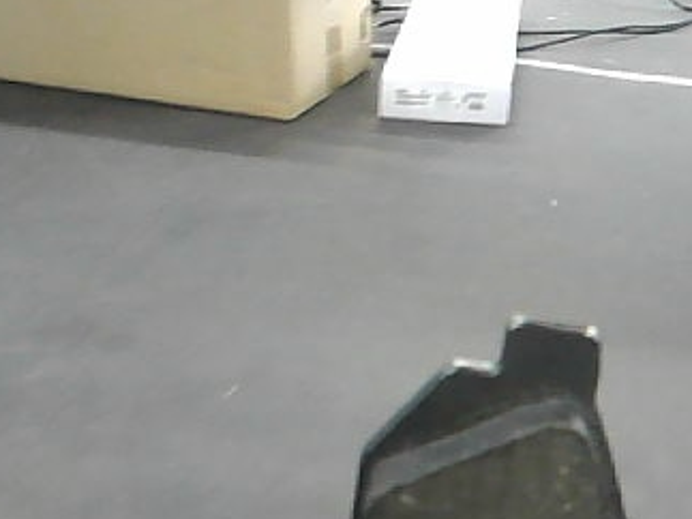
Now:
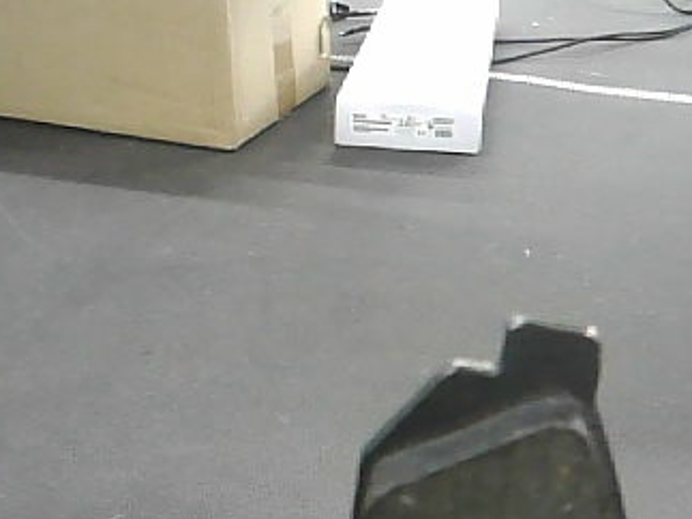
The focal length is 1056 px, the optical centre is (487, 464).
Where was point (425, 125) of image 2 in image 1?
[460, 99]
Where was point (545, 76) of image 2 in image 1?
[564, 62]
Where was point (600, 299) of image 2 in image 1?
[618, 238]
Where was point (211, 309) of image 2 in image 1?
[288, 243]
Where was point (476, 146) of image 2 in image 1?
[505, 119]
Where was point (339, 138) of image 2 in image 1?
[383, 111]
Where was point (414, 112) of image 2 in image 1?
[451, 88]
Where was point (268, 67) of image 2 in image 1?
[321, 49]
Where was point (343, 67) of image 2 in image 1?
[382, 53]
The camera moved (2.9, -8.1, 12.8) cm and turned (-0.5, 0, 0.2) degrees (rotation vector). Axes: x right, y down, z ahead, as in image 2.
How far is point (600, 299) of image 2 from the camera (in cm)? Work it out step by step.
Same point in image 1: (618, 238)
Lens distortion: small
With the camera's turn undone = (618, 238) rotated by (0.5, 0, -0.2) degrees = (617, 228)
Parallax in y = 228 - 299 = -71 px
Pixels from centre = 228 - 464 = -236 px
Depth = (focal length * move down - pixels from centre * move ahead) / parallax = (1056 * (-8.1) - (-236) * 12.8) / (-71) = (-8553.6 - (-3020.8)) / (-71) = -5532.8 / (-71) = 77.9 cm
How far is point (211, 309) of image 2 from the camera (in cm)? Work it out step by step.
Same point in image 1: (288, 243)
Lens distortion: small
With the camera's turn undone = (288, 243) rotated by (0.5, 0, -0.2) degrees = (287, 234)
Parallax in x = 287 - 211 = 76 px
Pixels from centre = 287 - 487 = -200 px
Depth = (focal length * move right - pixels from centre * move ahead) / parallax = (1056 * 2.9 - (-200) * 12.8) / 76 = (3062.4 - (-2560)) / 76 = 5622.4 / 76 = 74.0 cm
